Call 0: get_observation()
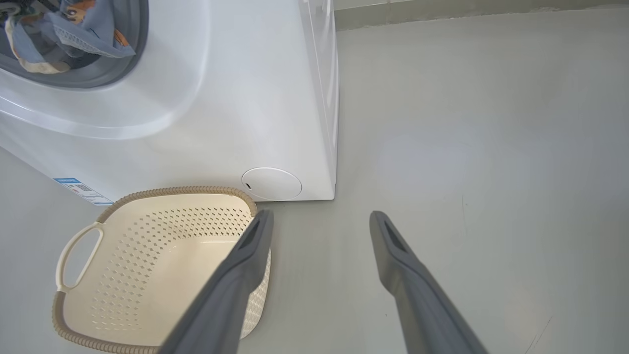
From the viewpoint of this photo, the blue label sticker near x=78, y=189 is 47.9 centimetres away.
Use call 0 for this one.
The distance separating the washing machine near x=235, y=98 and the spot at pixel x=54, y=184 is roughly 71.6 centimetres.
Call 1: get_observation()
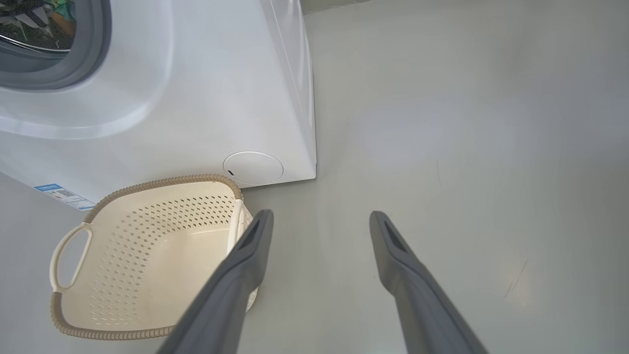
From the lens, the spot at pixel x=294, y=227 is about 42.6 centimetres away.
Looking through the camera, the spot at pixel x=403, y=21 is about 69.5 centimetres away.
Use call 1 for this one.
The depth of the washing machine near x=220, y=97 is 29.7 centimetres.
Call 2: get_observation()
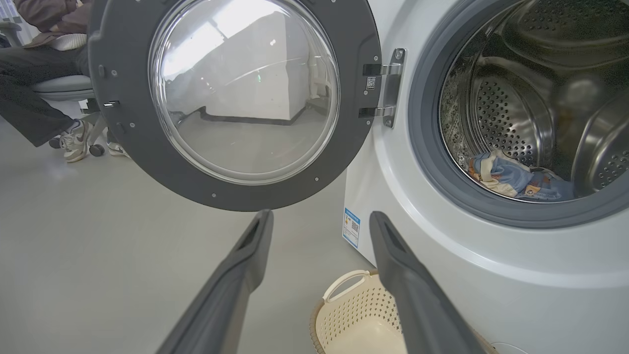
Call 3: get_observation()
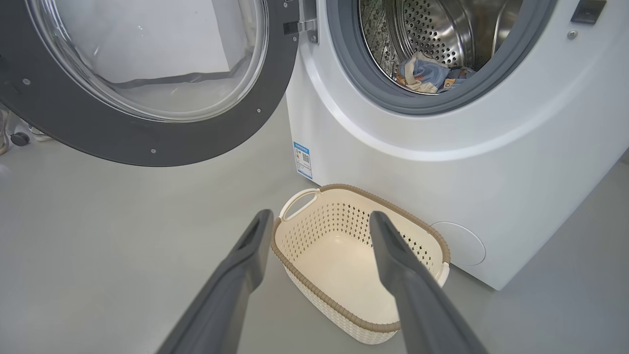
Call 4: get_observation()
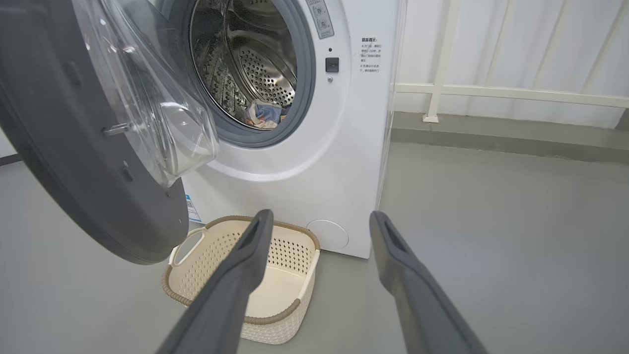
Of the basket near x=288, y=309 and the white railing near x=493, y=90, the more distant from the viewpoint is the white railing.
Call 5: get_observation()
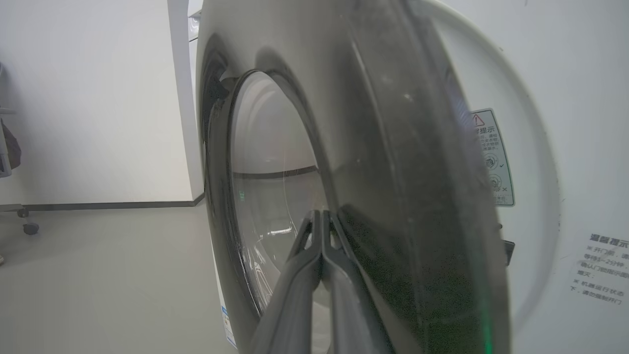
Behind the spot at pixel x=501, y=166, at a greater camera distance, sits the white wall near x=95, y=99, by 100.0 centimetres.
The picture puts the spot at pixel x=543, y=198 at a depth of 16.0 centimetres.
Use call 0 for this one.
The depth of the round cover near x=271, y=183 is 41.2 centimetres.
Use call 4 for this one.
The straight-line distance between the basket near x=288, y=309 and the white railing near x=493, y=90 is 113.0 centimetres.
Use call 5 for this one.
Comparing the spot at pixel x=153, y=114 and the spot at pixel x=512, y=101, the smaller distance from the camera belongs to the spot at pixel x=512, y=101.
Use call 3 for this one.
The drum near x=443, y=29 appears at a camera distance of 57.5 centimetres.
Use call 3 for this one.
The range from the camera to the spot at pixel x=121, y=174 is 81.1 centimetres.
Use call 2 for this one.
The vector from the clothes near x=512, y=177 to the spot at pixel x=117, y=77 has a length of 62.8 centimetres.
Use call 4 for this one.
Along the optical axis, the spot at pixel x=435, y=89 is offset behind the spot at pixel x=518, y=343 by 61.4 centimetres.
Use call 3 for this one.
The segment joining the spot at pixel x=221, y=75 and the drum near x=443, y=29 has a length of 52.8 centimetres.
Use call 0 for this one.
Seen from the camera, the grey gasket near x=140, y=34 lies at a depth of 24.2 centimetres.
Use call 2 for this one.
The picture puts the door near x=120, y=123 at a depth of 34.6 centimetres.
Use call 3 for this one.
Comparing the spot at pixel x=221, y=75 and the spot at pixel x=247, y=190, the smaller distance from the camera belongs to the spot at pixel x=221, y=75.
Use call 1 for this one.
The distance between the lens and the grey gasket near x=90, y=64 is 26.8 centimetres.
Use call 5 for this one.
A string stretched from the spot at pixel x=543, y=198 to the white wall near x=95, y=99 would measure 165.8 centimetres.
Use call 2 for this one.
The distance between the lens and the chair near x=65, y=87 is 105.1 centimetres.
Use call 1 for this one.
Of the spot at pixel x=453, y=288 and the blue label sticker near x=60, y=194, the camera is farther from the blue label sticker near x=60, y=194.
